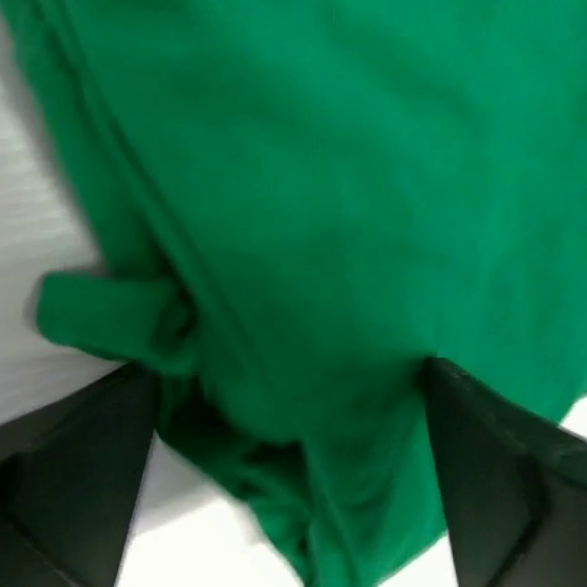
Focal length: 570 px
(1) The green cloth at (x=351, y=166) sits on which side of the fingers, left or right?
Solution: right
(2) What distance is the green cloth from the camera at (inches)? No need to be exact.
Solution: 5 inches
